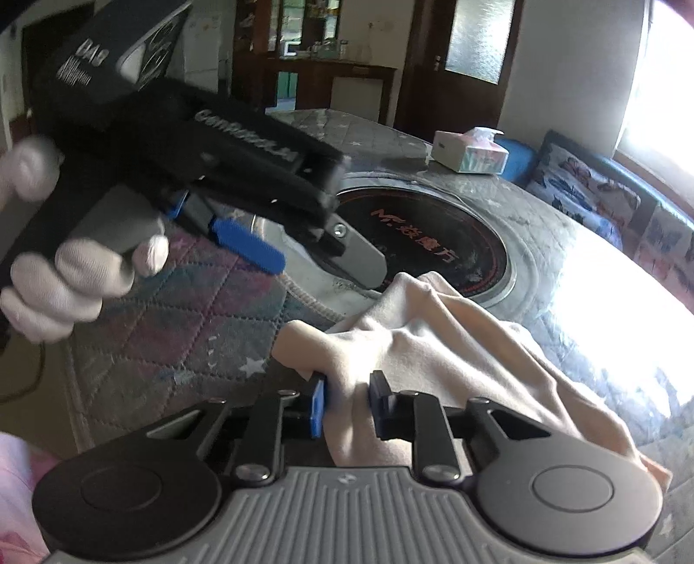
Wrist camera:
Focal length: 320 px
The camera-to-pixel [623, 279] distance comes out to 34.0 cm.
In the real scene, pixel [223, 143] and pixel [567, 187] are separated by 173.5 cm, point to point.
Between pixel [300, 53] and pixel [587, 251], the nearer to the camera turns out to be pixel [587, 251].
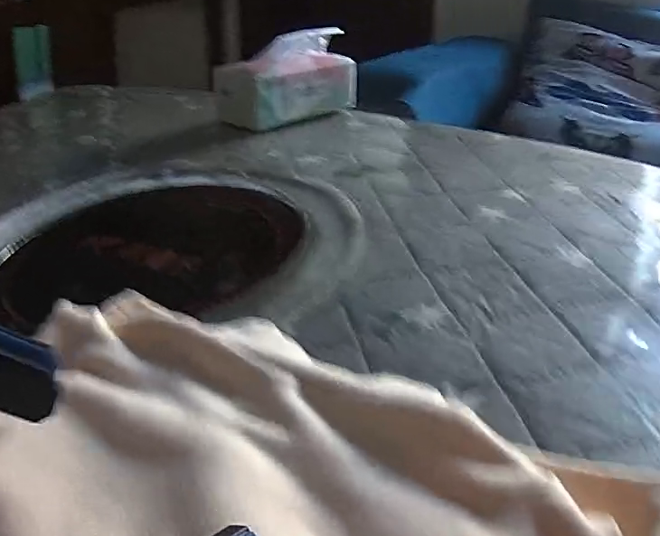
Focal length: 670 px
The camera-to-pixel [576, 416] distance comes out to 25.9 cm.
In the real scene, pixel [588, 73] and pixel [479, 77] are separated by 30.4 cm, point to point.
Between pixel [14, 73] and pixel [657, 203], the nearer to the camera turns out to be pixel [657, 203].
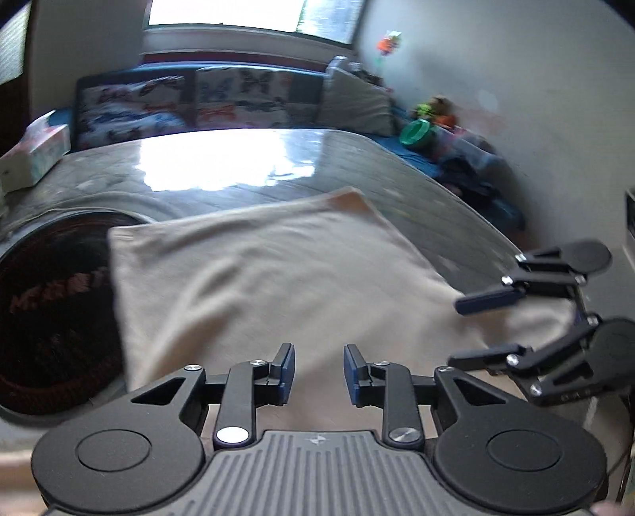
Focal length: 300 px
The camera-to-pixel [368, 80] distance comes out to 200.2 cm.
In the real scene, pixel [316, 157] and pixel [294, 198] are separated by 16.2 cm, point to point.
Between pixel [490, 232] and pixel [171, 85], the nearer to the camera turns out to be pixel [490, 232].
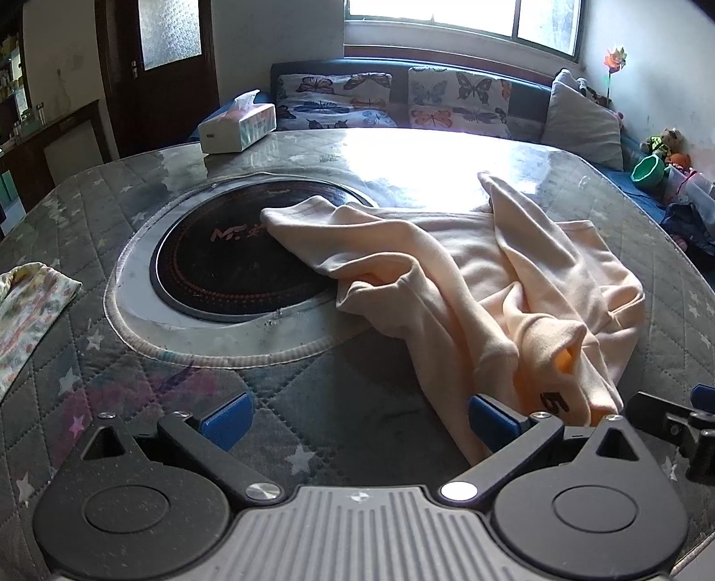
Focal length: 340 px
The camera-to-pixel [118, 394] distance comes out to 17.5 cm.
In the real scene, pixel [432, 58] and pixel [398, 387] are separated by 229.7 cm, point to point.
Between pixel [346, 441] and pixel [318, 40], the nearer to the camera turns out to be pixel [346, 441].
